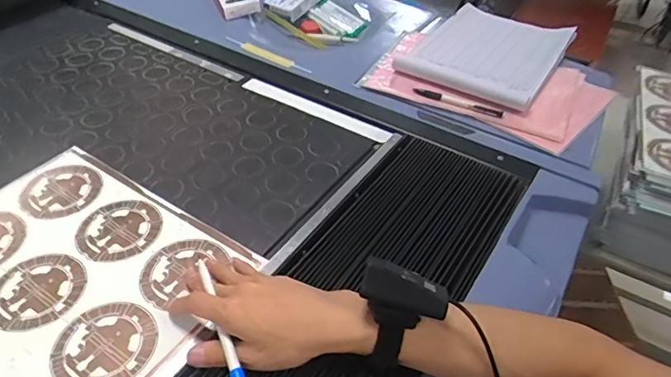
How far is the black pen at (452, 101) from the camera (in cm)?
74.5
